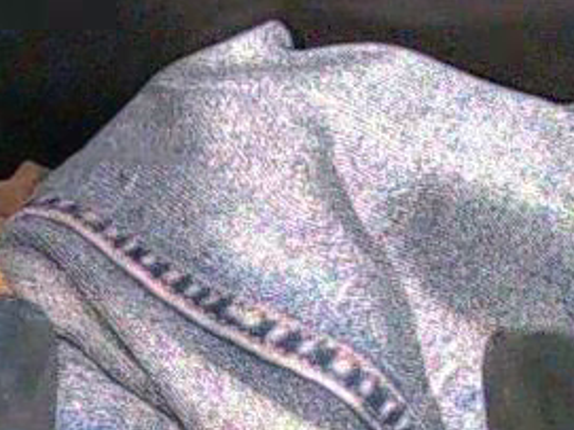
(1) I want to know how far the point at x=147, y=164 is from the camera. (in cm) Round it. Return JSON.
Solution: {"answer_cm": 24}
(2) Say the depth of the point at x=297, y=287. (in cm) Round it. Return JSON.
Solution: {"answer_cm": 21}
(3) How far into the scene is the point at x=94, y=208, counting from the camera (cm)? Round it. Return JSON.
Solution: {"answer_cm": 22}
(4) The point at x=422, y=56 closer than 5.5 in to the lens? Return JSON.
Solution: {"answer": false}
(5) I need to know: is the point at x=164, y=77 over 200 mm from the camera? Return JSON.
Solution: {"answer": true}
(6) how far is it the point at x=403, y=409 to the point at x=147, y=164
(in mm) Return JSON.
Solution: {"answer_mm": 97}
